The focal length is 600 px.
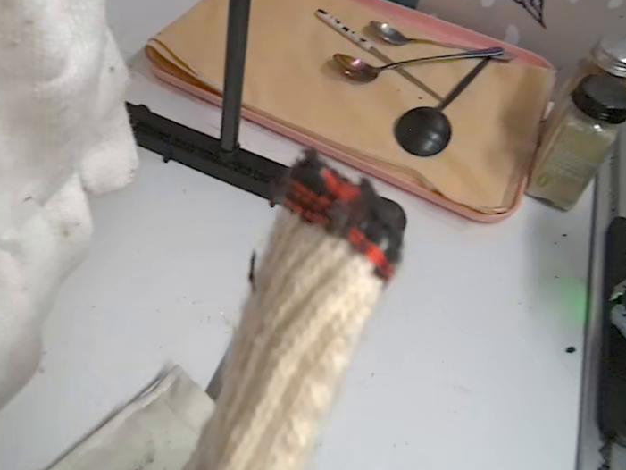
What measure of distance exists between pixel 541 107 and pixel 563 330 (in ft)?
0.800

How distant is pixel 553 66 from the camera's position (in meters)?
0.685

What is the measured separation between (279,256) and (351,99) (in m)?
0.544

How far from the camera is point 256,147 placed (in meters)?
0.551

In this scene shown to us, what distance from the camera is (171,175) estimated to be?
513 millimetres

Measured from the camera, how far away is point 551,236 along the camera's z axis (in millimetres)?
548

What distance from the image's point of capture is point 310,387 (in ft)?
0.259

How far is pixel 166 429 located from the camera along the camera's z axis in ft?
1.174

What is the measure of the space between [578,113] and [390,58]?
0.217 meters

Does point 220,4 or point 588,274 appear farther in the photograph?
point 220,4

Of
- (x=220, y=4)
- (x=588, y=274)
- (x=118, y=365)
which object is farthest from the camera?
(x=220, y=4)

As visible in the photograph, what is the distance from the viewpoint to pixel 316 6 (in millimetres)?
704

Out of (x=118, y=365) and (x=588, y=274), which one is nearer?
(x=118, y=365)

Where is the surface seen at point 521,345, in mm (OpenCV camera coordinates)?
(147, 72, 474)

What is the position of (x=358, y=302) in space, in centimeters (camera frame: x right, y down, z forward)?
(0.5, 0.8, 8.1)

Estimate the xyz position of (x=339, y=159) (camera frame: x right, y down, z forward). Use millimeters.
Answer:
(21, -66, 553)

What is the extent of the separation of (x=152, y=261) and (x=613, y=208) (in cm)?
41.1

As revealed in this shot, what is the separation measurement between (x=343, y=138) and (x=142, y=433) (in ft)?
1.040

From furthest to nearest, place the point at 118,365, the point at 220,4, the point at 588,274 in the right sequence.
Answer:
1. the point at 220,4
2. the point at 588,274
3. the point at 118,365

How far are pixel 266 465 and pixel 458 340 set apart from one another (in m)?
0.406

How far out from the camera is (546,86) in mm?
662

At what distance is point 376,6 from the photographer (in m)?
0.720

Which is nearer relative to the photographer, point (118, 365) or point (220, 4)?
point (118, 365)
